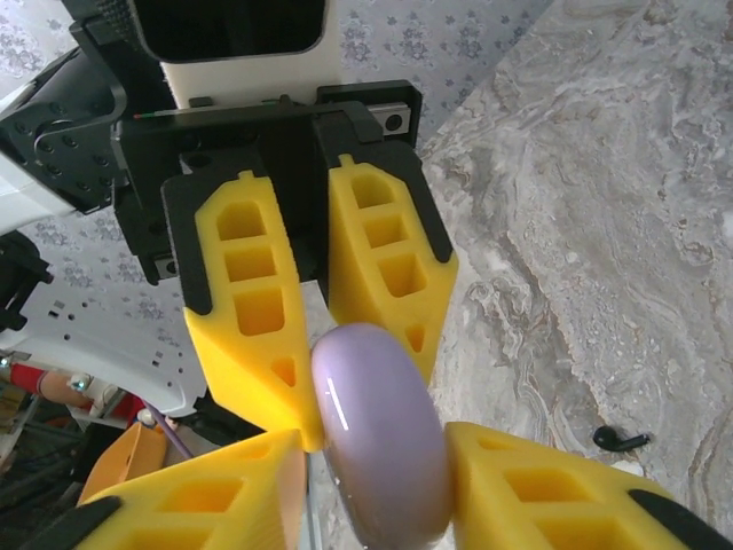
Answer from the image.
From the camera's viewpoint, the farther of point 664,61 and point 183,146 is point 664,61.
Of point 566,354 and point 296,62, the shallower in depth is point 296,62.
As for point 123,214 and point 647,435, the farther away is point 647,435.
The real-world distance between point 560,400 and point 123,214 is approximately 317 millimeters.
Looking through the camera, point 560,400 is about 336 millimeters away.
